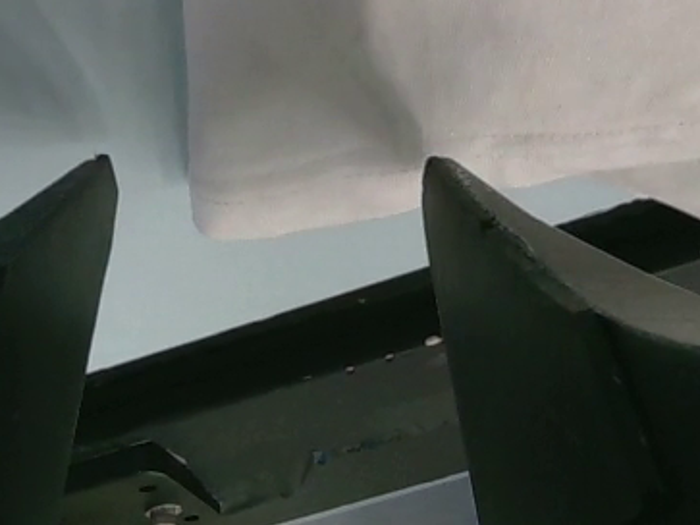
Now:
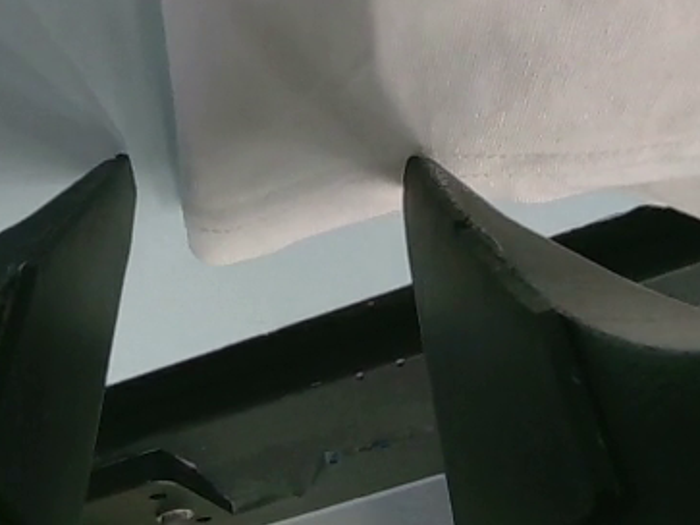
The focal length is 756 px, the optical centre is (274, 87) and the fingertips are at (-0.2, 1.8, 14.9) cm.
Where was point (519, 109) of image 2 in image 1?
[509, 88]
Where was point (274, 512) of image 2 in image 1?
[262, 515]
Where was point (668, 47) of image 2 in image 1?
[643, 27]
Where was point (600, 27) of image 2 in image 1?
[581, 7]
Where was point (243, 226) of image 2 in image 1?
[246, 202]
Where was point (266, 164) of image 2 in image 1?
[266, 137]
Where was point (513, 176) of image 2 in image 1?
[503, 158]
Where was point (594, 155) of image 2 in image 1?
[579, 137]
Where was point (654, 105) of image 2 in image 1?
[633, 85]
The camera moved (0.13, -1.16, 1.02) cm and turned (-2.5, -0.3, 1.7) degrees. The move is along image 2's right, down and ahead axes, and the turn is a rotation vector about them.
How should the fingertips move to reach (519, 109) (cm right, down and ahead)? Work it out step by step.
Same point in image 1: (509, 88)
Lens distortion: small
With the camera's turn undone = (509, 88) rotated by (2.5, 0.3, -1.7) degrees = (513, 48)
Shift in y = 48 - 109 = -61 px
Pixels from centre = 48 - 87 = -39 px
Depth = (focal length * move down - pixels from centre * move ahead) / shift = (756 * (-1.16) - (-39) * 1.02) / (-61) = (-876.96 - (-39.78)) / (-61) = -837.18 / (-61) = 13.7 cm
Right of the camera = (x - centre x) * depth / focal length = (519 - 274) * 13.7 / 756 = 4.4 cm
Down from the camera = (y - centre y) * depth / focal length = (109 - 87) * 13.7 / 756 = 0.4 cm
Offset = (right, down, depth) - fingertips = (4.4, 0.4, 13.7) - (-0.2, 1.8, 14.9) = (4.6, -1.4, -1.2) cm
Would the fingertips close on that exact spot? maybe
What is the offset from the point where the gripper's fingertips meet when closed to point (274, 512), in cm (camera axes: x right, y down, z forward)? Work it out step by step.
Same point in image 1: (262, 515)
Lens distortion: small
With the camera's turn undone = (262, 515) rotated by (2.5, 0.3, -1.7) degrees = (278, 473)
Shift in y = 473 - 512 = -39 px
Pixels from centre = 473 - 87 = 386 px
Depth = (focal length * move down - pixels from centre * move ahead) / shift = (756 * (-1.16) - 386 * 1.02) / (-39) = (-876.96 - 393.72) / (-39) = -1270.68 / (-39) = 32.6 cm
Right of the camera ~ 0.0 cm
Down from the camera ~ 18.5 cm
Offset = (right, down, depth) - fingertips = (0.0, 18.5, 32.6) - (-0.2, 1.8, 14.9) = (0.2, 16.7, 17.7) cm
Would the fingertips close on that exact spot? no
